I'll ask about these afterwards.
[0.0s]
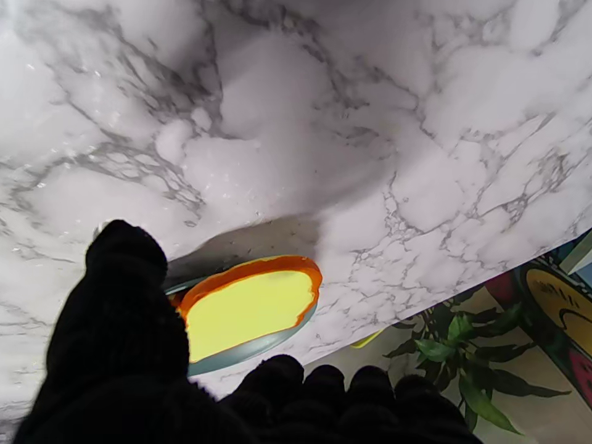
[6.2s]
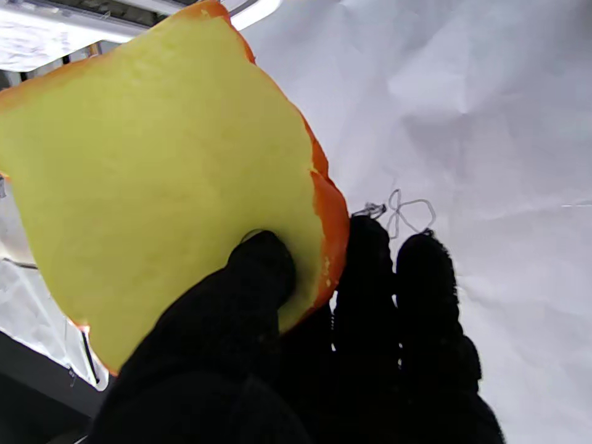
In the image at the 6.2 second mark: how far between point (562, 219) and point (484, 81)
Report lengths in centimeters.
About 28.2cm.

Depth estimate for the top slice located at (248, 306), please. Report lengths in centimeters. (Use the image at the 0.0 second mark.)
About 22.6cm.

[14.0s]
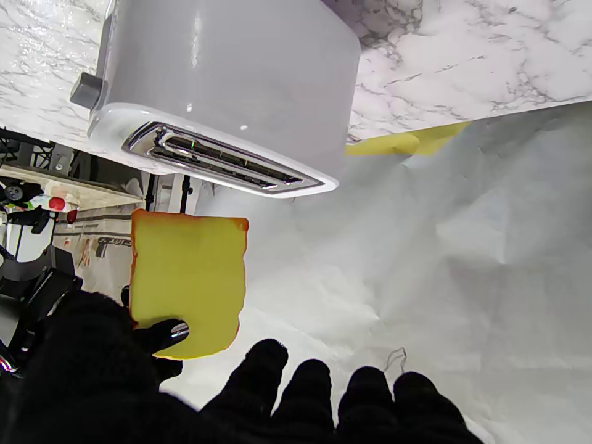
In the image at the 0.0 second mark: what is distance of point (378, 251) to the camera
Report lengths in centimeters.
About 31.4cm.

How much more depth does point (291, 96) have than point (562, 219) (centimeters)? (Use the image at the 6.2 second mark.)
About 22.8cm.

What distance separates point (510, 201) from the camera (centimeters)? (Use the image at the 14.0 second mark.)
About 73.1cm.

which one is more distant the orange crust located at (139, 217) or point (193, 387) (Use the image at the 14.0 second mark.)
Point (193, 387).

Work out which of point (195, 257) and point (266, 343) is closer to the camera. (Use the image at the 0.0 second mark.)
Point (195, 257).

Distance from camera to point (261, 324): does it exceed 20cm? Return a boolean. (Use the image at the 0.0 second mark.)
True

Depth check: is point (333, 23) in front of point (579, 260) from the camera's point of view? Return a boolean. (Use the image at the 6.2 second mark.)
False

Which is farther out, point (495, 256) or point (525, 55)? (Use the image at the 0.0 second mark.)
Point (495, 256).

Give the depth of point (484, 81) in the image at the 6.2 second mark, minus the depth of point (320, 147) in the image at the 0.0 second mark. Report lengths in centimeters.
43.8cm.

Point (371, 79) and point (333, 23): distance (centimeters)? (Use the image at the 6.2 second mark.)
About 13.7cm.

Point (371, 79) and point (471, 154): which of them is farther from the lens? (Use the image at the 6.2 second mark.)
Point (371, 79).

